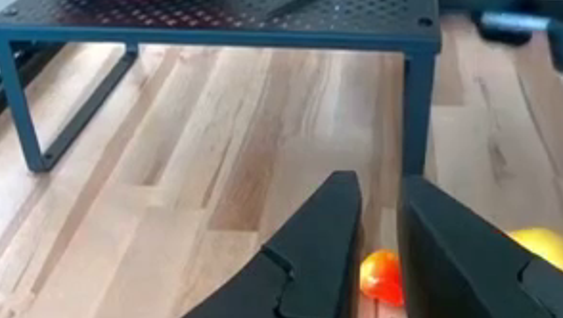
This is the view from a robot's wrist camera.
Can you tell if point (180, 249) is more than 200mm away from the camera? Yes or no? yes
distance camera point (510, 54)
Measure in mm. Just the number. 634
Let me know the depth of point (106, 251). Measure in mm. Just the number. 448
